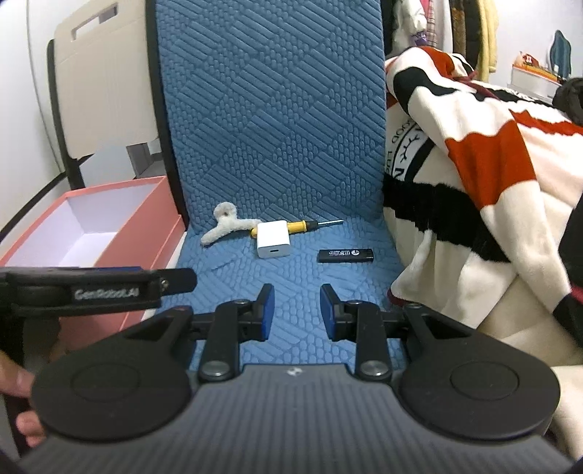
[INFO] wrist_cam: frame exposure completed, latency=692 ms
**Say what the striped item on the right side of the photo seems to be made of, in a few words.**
Soft fabric

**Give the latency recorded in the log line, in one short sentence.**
The recorded latency is 692 ms.

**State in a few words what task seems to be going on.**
Possibly picking up or sorting small objects

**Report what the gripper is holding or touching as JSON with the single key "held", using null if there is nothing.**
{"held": null}

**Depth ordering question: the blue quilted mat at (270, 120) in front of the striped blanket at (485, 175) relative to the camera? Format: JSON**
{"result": false}

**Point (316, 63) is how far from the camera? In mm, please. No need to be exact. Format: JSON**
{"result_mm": 354}

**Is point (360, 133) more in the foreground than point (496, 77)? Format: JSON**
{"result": true}

